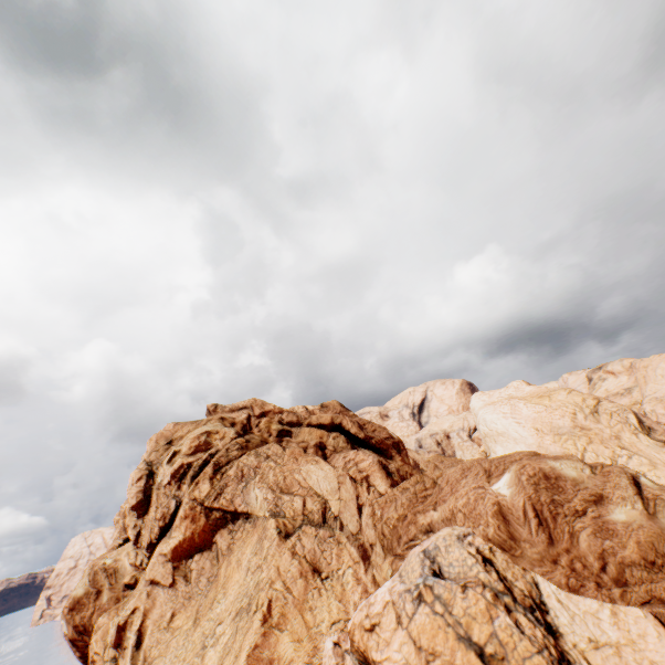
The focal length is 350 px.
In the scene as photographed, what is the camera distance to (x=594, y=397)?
3196 cm

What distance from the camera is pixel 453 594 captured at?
1898 centimetres

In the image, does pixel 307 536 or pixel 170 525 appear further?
pixel 170 525

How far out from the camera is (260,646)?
20.9m

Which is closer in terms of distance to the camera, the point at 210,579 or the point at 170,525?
the point at 210,579

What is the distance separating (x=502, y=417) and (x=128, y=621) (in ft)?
114

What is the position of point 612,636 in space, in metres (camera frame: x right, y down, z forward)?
(14.46, 15.81, 17.77)

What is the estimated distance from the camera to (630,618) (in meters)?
18.2

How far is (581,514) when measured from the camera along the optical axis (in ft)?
69.6

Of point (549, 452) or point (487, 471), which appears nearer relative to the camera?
point (487, 471)

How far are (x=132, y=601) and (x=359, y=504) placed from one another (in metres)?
18.3

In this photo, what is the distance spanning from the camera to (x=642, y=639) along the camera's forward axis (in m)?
17.3

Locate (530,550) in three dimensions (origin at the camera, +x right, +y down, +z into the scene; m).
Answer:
(12.01, 13.33, 21.01)

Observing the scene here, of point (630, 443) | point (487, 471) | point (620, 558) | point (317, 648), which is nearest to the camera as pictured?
point (620, 558)

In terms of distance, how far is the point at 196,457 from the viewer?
31805mm

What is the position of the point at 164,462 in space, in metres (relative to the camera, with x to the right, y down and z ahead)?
(-15.14, 11.86, 31.60)

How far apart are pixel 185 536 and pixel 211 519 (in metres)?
2.14

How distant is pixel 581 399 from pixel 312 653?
95.2 feet

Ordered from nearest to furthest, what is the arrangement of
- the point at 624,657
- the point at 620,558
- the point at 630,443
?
1. the point at 624,657
2. the point at 620,558
3. the point at 630,443

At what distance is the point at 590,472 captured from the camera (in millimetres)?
22796

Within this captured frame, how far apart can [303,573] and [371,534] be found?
710 cm

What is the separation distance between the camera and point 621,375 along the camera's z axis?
253 feet

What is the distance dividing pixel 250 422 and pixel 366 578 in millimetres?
19439
